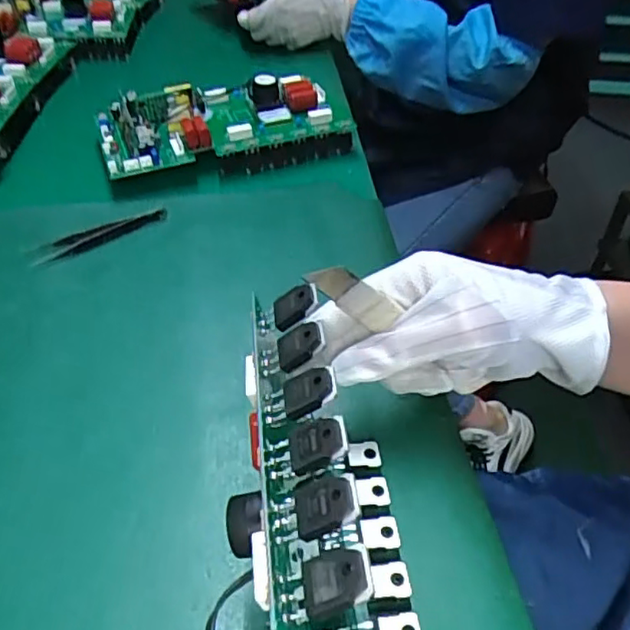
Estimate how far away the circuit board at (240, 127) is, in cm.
59.3
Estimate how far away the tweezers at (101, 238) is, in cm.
48.8
